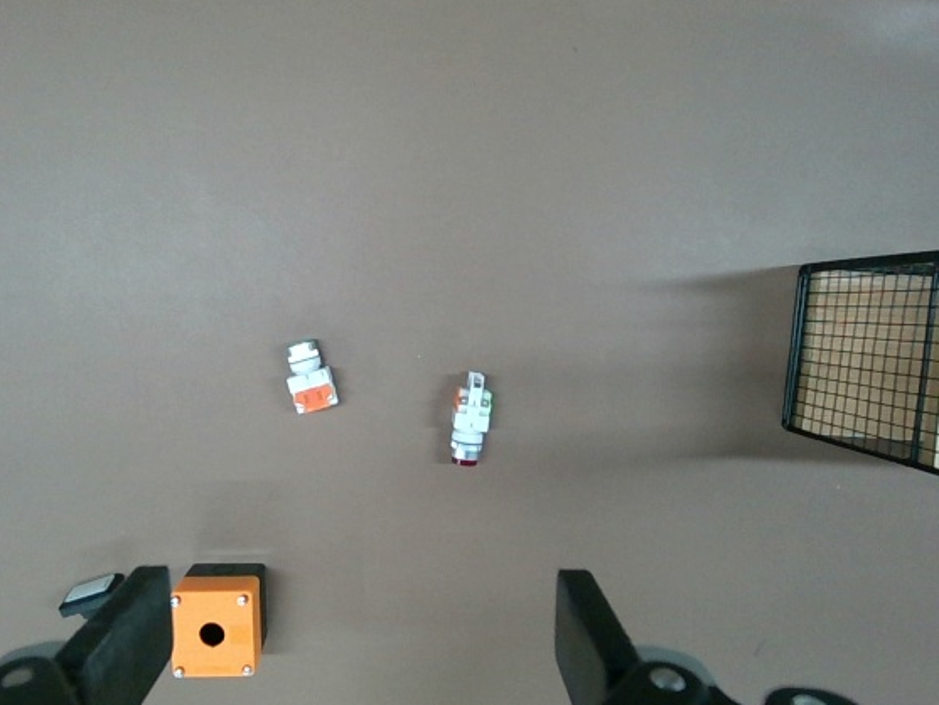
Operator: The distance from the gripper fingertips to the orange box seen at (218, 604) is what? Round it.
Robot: I'd put it at 18 in.
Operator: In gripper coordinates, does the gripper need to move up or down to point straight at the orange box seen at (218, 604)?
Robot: You'd move down.
